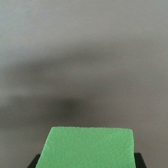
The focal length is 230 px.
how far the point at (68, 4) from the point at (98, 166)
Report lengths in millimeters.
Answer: 248mm
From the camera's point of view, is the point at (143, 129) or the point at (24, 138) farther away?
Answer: The point at (24, 138)
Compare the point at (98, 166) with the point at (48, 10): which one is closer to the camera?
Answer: The point at (98, 166)
